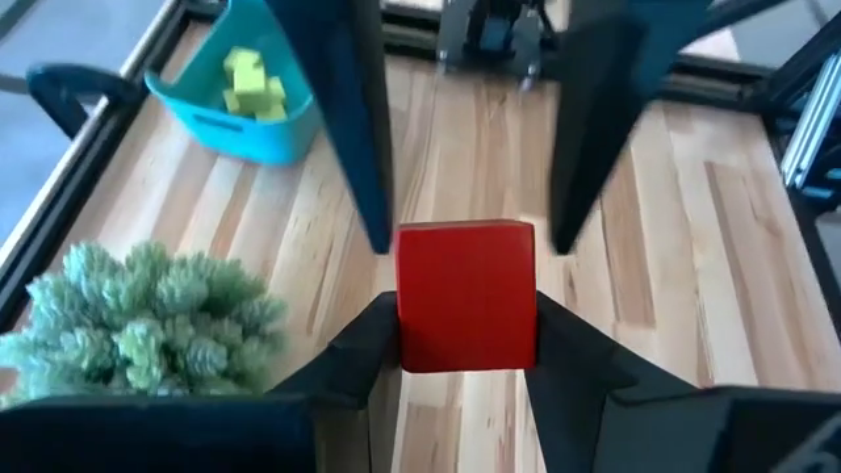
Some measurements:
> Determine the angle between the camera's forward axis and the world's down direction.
29°.
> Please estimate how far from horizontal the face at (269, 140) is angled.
81°.
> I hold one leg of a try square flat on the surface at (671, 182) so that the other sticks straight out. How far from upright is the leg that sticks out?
0°.
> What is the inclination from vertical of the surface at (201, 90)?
15°.
